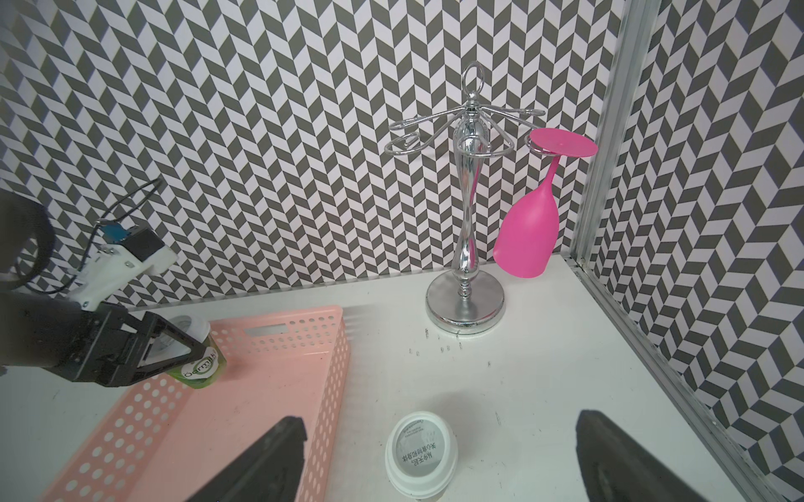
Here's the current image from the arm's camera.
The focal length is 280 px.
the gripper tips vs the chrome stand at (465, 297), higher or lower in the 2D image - lower
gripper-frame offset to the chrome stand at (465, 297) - 7.3 centimeters right / 19.1 centimeters down / 36.6 centimeters forward
